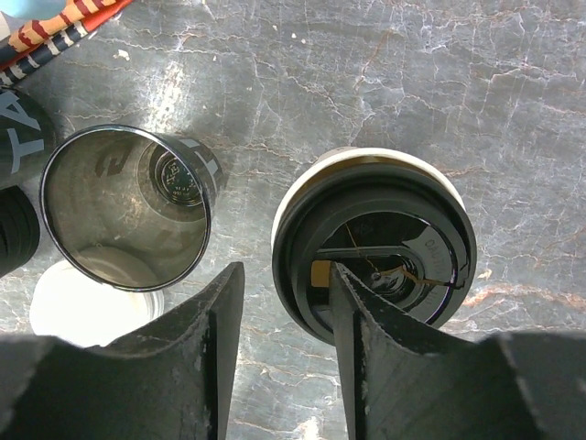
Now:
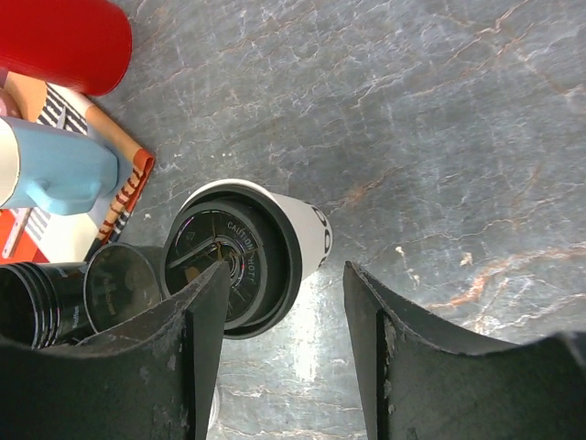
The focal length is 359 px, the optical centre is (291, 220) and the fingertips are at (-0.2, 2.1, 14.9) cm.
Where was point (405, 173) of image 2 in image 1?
[486, 179]
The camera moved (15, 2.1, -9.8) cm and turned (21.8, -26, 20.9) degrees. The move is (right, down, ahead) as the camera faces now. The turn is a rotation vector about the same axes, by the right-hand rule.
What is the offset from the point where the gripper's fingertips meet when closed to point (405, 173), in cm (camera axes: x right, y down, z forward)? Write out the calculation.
Match in image 1: (486, 179)
Lens distortion: small
With the camera's turn undone = (486, 179) rotated by (-21.8, 26, -20.9) degrees = (765, 191)
Shift in x = 765 - 405 = 360 px
Pixels from centre = 765 - 291 = 474 px
Depth = (focal length * move right - pixels from centre * move ahead) / shift = (359 * 15 - 474 * (-9.8)) / 360 = (5385 - (-4645.2)) / 360 = 10030.2 / 360 = 27.9 cm
Right of the camera = (x - centre x) * depth / focal length = (405 - 291) * 27.9 / 359 = 8.9 cm
Down from the camera = (y - centre y) * depth / focal length = (173 - 220) * 27.9 / 359 = -3.7 cm
Offset = (right, down, depth) - fingertips = (8.9, -3.7, 27.9) - (-0.2, 2.1, 14.9) = (9.1, -5.8, 13.0) cm
Is that point where the fingertips would close? no
